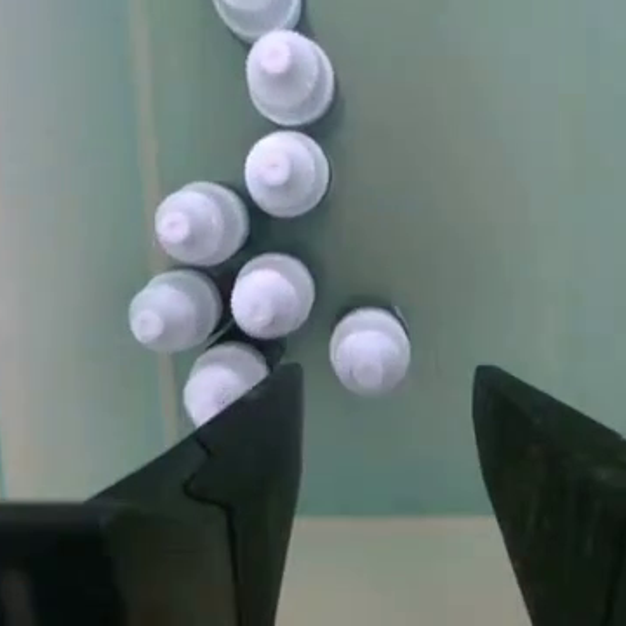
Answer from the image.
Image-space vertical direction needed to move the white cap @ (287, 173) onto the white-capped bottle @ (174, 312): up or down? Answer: down
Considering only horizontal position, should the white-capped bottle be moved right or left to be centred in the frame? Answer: right
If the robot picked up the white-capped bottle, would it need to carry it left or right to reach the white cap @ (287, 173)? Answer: right
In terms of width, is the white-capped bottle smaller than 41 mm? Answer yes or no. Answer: Yes.
